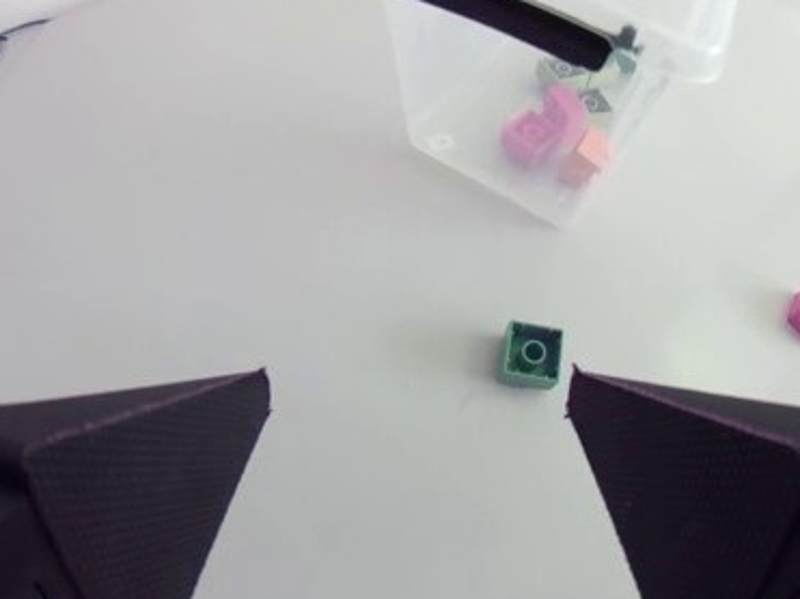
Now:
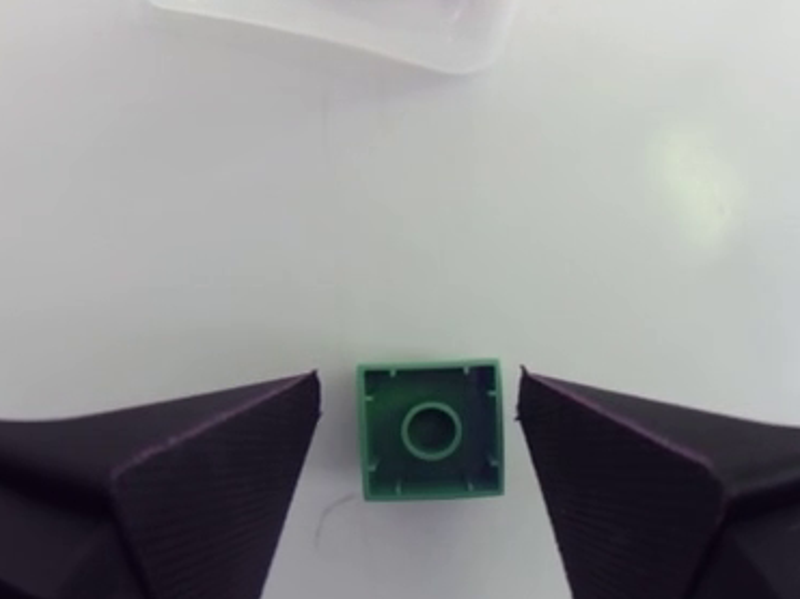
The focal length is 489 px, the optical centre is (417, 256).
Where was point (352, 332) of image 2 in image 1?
[496, 320]
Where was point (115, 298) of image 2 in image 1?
[376, 280]
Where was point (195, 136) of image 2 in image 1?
[433, 220]
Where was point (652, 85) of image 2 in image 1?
[643, 247]
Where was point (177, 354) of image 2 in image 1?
[408, 312]
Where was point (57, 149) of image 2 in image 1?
[343, 198]
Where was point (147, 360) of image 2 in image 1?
[390, 312]
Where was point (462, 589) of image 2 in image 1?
[523, 451]
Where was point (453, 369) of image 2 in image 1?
[545, 329]
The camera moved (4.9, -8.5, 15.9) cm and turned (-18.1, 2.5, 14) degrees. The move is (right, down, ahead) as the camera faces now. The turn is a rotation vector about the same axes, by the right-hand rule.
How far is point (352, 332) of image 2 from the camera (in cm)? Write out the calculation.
Match in image 1: (496, 320)
Lens distortion: small
Corrected for the turn = (496, 320) rotated by (18.1, -2.5, -14) degrees = (469, 147)
Parallax in y = 147 − 332 = -185 px
Pixels from centre = 147 − 256 = -109 px
Depth = (focal length × move down − pixels from centre × move ahead) ÷ parallax = (489 × (-8.5) − (-109) × 15.9) ÷ (-185) = (-4156.5 − (-1733.1)) ÷ (-185) = -2423.4 ÷ (-185) = 13.1 cm
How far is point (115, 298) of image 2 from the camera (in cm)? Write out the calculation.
Match in image 1: (376, 280)
Lens distortion: too large to triangulate
Estimated depth ≈ 13.2 cm
